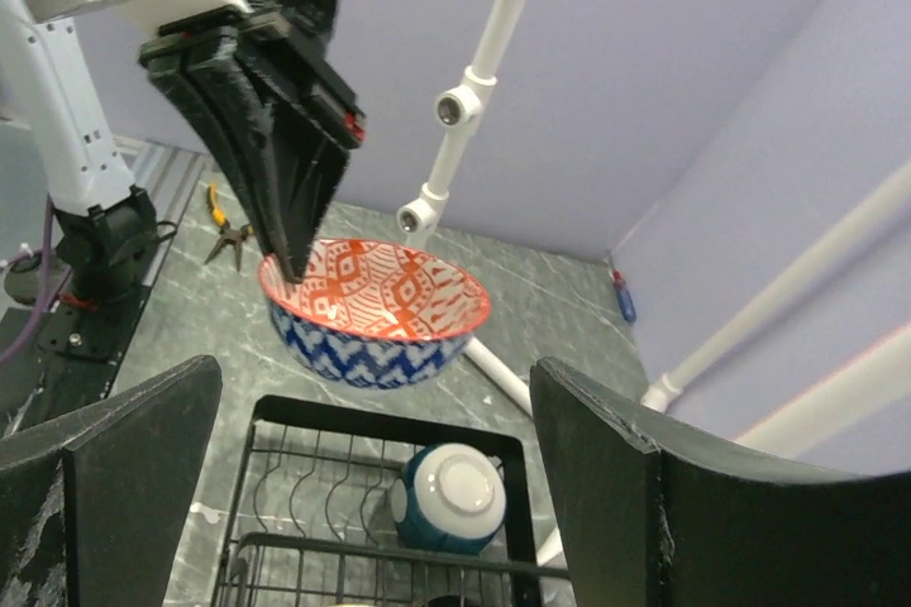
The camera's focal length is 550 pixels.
Find the distance between the dish rack and the camera.
1: 4.2 in 2: 22.7 in 3: 7.4 in 4: 12.9 in
2
Work out how far the bowl at [447, 492] is from the camera's viewpoint.
1: 7.9 in 2: 12.6 in 3: 20.1 in 4: 32.1 in
3
How wide is the bowl at [447, 492], for grasping purposes?
1: 4.4 in 2: 1.8 in 3: 2.8 in 4: 1.1 in
1
